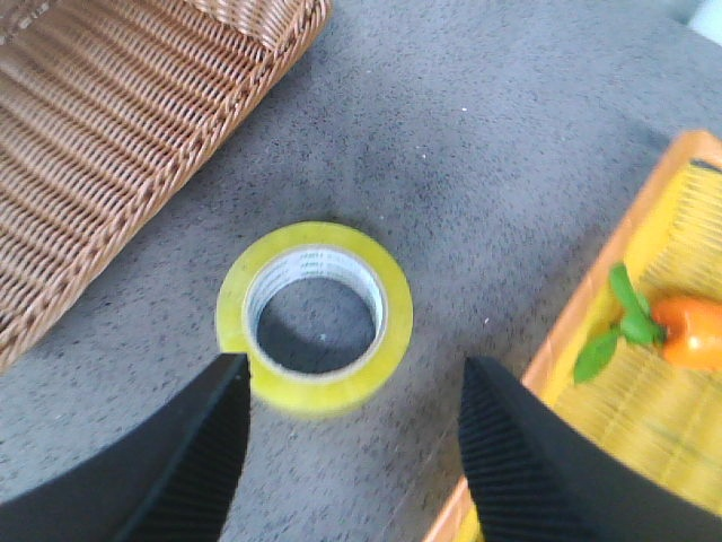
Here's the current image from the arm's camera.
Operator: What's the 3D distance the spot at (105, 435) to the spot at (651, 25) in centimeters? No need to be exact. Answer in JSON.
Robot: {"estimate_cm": 52}
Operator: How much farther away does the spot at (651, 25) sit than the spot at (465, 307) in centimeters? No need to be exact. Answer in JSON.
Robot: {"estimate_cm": 10}
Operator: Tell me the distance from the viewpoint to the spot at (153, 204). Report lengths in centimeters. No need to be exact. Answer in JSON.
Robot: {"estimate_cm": 33}
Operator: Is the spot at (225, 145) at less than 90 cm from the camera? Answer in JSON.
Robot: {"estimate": true}
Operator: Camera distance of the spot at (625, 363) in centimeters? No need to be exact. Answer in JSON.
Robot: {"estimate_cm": 36}
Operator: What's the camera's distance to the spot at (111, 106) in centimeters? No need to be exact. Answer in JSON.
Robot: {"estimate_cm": 38}
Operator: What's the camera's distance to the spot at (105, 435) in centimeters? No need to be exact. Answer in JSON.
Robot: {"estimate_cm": 33}
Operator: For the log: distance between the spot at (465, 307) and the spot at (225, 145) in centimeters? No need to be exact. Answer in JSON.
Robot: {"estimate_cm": 21}
